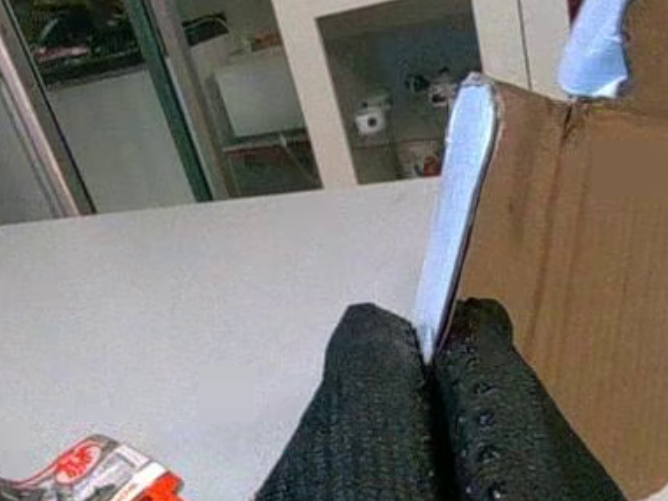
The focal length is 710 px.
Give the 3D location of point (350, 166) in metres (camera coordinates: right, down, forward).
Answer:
(0.025, -0.129, 1.097)

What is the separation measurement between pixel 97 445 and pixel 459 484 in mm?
333

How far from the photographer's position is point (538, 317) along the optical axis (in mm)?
131

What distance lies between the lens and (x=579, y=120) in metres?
0.12

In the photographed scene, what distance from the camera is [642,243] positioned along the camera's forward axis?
14.9cm

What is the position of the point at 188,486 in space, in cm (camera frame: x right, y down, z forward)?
(-6.5, 10.5, 31.6)

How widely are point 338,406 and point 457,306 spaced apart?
0.03 metres

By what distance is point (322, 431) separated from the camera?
0.07m

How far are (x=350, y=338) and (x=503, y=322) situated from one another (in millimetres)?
21

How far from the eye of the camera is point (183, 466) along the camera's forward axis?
13.01 inches

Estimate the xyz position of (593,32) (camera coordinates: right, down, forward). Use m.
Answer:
(0.045, -0.038, 0.123)

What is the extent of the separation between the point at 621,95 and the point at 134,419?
0.32 metres

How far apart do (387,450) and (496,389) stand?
1.5 centimetres

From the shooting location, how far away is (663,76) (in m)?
0.13

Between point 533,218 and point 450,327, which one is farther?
point 533,218

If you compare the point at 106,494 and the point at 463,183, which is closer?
the point at 463,183

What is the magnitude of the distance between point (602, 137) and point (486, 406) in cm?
7.7

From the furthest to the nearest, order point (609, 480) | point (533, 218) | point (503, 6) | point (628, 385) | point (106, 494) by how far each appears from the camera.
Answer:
point (503, 6) → point (106, 494) → point (628, 385) → point (533, 218) → point (609, 480)

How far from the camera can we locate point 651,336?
165 mm

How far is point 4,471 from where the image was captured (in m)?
0.37

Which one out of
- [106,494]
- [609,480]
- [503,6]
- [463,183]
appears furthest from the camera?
[503,6]

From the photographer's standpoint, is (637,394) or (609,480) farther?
(637,394)

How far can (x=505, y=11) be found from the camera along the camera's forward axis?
0.90 m
